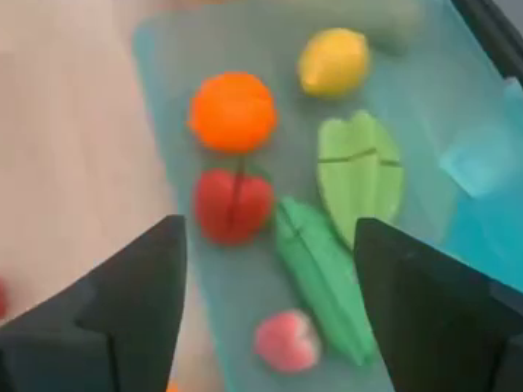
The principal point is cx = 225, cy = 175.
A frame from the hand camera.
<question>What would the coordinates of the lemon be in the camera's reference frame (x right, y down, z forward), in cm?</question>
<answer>(6.7, -6.6, 29.0)</answer>
